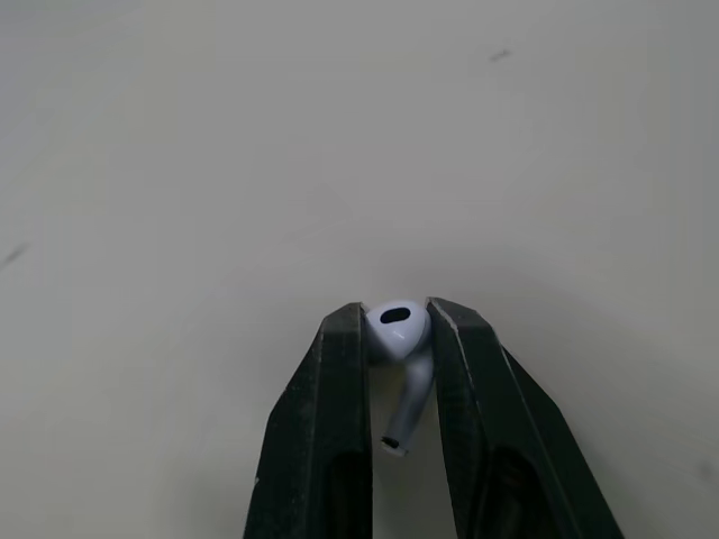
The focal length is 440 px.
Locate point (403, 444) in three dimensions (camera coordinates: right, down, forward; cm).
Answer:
(0.9, 3.5, 8.9)

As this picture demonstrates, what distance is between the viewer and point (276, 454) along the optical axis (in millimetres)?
62

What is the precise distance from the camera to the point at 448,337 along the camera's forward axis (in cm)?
8.0

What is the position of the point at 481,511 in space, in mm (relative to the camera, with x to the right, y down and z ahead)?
(18, 36, 65)

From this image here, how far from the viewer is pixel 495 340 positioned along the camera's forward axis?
7.6 cm

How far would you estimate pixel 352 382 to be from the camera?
0.224ft

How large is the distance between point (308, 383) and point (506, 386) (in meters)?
0.031

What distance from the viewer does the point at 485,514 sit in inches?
2.54

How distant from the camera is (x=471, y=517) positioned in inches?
2.62

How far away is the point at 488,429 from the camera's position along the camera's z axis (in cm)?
6.1

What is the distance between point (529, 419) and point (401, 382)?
3.5cm

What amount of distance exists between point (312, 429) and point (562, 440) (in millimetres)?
35

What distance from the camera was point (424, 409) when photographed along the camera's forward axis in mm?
91

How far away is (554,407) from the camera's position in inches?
2.62

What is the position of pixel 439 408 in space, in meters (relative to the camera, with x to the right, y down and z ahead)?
(0.014, 0.025, 0.081)
